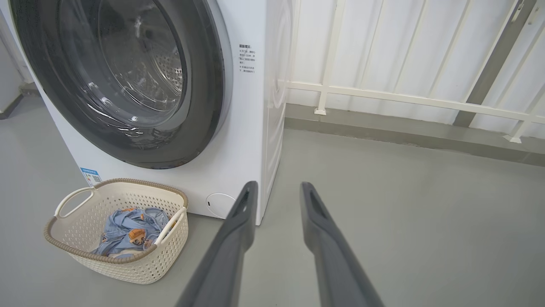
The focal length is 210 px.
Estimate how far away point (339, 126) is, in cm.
117.5
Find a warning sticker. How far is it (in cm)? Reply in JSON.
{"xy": [91, 176], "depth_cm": 63.2}
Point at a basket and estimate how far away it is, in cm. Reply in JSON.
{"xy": [73, 231], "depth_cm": 49.5}
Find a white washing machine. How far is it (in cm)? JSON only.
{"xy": [159, 71], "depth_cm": 46.9}
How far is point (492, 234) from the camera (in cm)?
62.7
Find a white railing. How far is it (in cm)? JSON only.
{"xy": [457, 105], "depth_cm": 104.9}
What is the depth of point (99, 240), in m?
0.55
